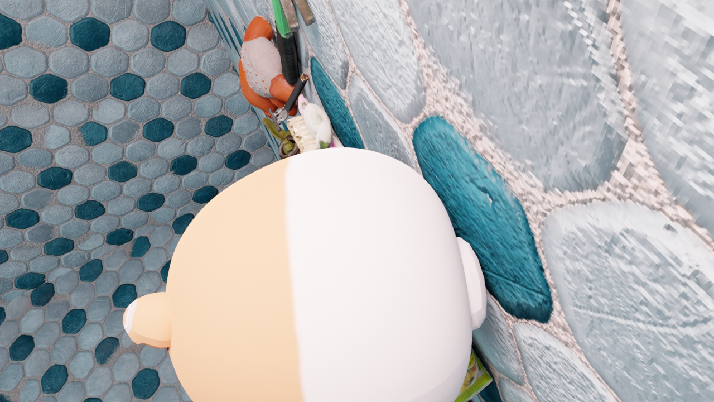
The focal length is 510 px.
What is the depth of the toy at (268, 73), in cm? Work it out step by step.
Edges: (251, 21), (283, 107)
Physical span parallel to the image plane ≈ 16.1 cm
Apparent span = √((283 − 251)² + (107 − 21)²) = 92 px
Distance from the camera = focal length × physical span / apparent span = 510 × 16.1 / 92 = 89.2 cm
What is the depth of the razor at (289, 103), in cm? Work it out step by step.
Edges: (306, 74), (276, 127)
Physical span parallel to the image plane ≈ 9.7 cm
Apparent span = √((306 − 276)² + (127 − 74)²) = 61 px
Distance from the camera = focal length × physical span / apparent span = 510 × 9.7 / 61 = 81.1 cm
